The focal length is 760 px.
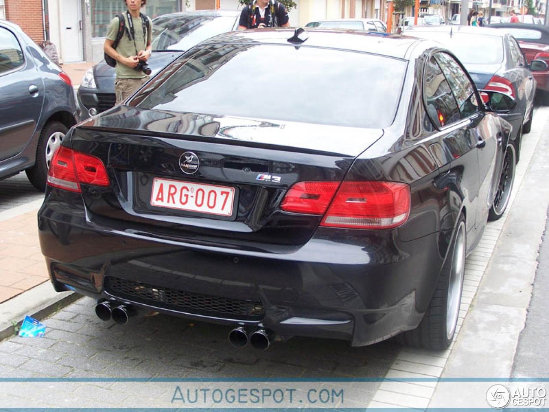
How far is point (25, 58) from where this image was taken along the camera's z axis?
7.15 metres

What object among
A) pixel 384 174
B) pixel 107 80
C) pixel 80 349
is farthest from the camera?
pixel 107 80

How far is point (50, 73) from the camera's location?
7.34 m

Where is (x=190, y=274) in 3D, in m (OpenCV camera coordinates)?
(-0.37, 0.30, 3.32)

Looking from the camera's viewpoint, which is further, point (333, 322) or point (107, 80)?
point (107, 80)

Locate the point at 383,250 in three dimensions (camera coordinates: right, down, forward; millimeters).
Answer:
(458, 187, 3201)

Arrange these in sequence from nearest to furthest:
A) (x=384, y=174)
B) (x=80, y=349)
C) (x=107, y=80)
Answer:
(x=384, y=174) → (x=80, y=349) → (x=107, y=80)

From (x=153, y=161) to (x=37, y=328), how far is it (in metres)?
1.41

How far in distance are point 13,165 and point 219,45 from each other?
3.06 meters

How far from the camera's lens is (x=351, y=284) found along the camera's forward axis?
3178 mm

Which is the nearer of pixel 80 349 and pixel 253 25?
pixel 80 349

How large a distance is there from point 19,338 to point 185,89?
5.27ft

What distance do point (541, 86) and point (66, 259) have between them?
13.8m

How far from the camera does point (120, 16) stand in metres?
7.95

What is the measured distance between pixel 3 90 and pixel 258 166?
418 cm

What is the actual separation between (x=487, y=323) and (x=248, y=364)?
1.51 metres

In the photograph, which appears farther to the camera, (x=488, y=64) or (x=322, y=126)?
(x=488, y=64)

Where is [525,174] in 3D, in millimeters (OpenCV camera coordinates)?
(2948, -365, 8922)

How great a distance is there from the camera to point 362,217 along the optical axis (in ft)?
10.4

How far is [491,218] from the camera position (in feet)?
22.2

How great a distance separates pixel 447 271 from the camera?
3.77m

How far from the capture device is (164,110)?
3.85 metres

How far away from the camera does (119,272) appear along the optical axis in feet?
11.4
